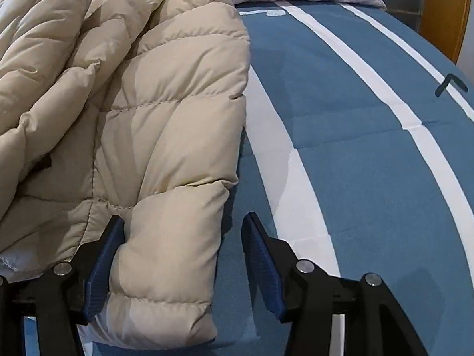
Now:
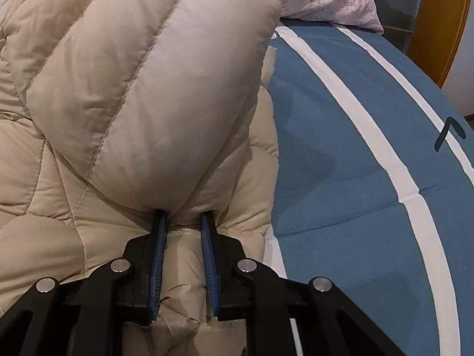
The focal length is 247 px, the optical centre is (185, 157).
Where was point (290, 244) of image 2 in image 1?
[309, 154]
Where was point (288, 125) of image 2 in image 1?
[298, 73]
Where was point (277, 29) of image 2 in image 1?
[285, 9]
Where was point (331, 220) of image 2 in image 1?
[342, 138]
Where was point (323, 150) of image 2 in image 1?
[330, 89]
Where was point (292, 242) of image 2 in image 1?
[311, 152]
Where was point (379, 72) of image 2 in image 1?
[380, 37]
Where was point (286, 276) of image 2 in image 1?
[308, 178]
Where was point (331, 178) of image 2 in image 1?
[339, 108]
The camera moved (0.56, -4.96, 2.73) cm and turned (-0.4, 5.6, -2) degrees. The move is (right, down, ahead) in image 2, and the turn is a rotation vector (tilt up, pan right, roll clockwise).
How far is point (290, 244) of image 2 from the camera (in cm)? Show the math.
Match in image 1: (309, 154)
Lens distortion: too large to triangulate
Depth by eye ≈ 12.4 cm
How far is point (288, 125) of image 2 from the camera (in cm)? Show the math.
Match in image 1: (298, 73)
Lens distortion: too large to triangulate
Depth by eye ≈ 18.1 cm
